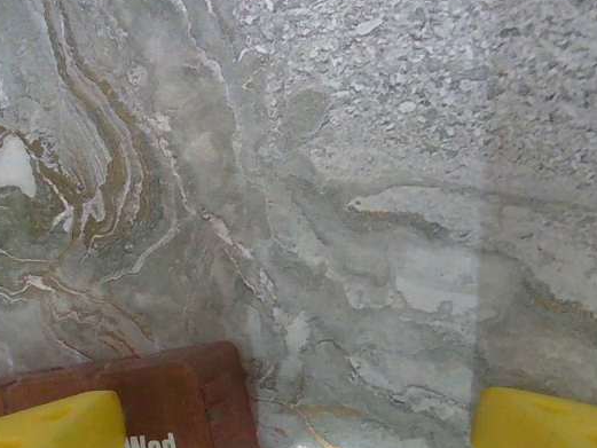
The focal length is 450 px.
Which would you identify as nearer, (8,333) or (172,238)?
(172,238)

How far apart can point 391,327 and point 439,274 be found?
1.6 cm

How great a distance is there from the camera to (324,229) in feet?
0.342

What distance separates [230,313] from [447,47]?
0.079 meters

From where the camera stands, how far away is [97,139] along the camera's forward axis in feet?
0.419

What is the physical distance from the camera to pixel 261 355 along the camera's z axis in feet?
0.359

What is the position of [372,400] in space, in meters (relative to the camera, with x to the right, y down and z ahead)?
(0.017, 0.040, 0.100)

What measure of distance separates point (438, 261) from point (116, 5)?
110 millimetres

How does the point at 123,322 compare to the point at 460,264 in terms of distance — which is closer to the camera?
the point at 460,264

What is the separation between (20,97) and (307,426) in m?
0.129

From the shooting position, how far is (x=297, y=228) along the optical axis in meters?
0.106

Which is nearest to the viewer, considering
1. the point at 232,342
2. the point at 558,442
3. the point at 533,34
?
the point at 558,442

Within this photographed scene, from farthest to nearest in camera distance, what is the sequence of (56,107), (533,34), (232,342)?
(56,107), (232,342), (533,34)

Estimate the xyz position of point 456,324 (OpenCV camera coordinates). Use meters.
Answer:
(0.033, 0.021, 0.094)

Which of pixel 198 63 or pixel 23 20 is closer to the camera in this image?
pixel 198 63

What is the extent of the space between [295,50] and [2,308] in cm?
12.1

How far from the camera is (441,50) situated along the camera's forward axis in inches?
3.76

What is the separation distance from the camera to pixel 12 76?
0.140 meters

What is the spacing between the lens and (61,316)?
0.132 meters

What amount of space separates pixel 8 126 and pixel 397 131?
12.0cm

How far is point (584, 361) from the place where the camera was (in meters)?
0.085

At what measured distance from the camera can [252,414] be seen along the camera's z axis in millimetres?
110

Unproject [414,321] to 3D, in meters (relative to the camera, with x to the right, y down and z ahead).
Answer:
(0.025, 0.021, 0.097)
